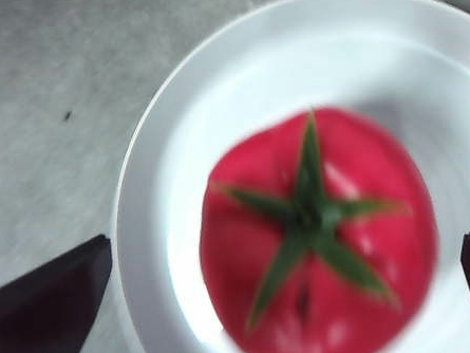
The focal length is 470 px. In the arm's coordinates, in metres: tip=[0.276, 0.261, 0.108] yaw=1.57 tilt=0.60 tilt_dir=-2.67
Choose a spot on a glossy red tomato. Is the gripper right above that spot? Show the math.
Glossy red tomato: pixel (318, 234)
Where the gripper would land: (301, 246)
Error right in the image ≈ 0.005 m
Error up in the image ≈ 0.004 m
Image right, in the arm's axes = (cos(yaw), sin(yaw)) = (cos(1.57), sin(1.57)) = (0.001, 1.000)
Image up, in the arm's axes = (-sin(yaw), cos(yaw)) = (-1.000, 0.001)
Move = error right × image right + error up × image up = 0.005 × (0.001, 1.000) + 0.004 × (-1.000, 0.001) = (-0.004, 0.005) m
Goal = tip + move = (0.276, 0.261) + (-0.004, 0.005) = (0.272, 0.266) m
Length of the move = √((-0.004)² + 0.005²) = 0.006 m
Lined up (within 0.02 m)? 0.006 < 0.02, so yes
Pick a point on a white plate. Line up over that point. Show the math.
White plate: pixel (204, 94)
Where the gripper would land: (301, 246)
Error right in the image ≈ -0.057 m
Error up in the image ≈ 0.059 m
Image right, in the arm's axes = (cos(yaw), sin(yaw)) = (cos(1.57), sin(1.57)) = (0.001, 1.000)
Image up, in the arm's axes = (-sin(yaw), cos(yaw)) = (-1.000, 0.001)
Move = error right × image right + error up × image up = -0.057 × (0.001, 1.000) + 0.059 × (-1.000, 0.001) = (-0.059, -0.057) m
Goal = tip + move = (0.276, 0.261) + (-0.059, -0.057) = (0.217, 0.204) m
Length of the move = √((-0.059)² + (-0.057)²) = 0.082 m
Lined up already (within 0.02 m)? 0.082 ≥ 0.02, so no
